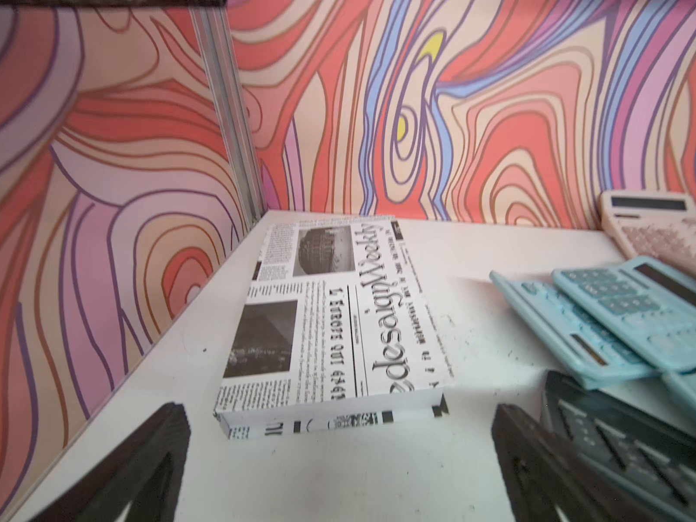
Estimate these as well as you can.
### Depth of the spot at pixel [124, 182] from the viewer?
That's 31.3 centimeters.

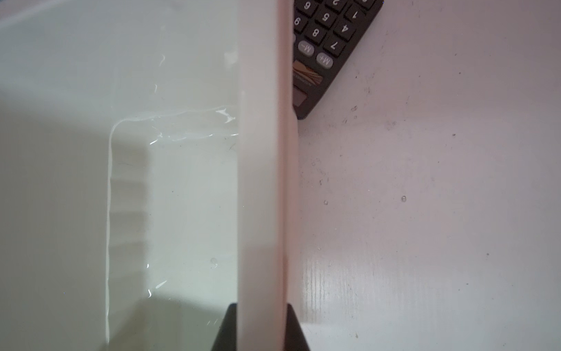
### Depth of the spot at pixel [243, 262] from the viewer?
That's 6.8 centimeters.

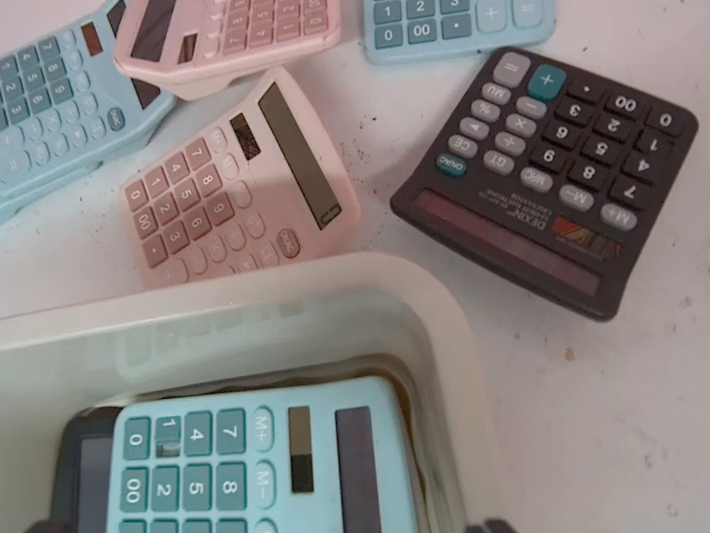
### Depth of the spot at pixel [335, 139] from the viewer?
That's 35.4 centimeters.

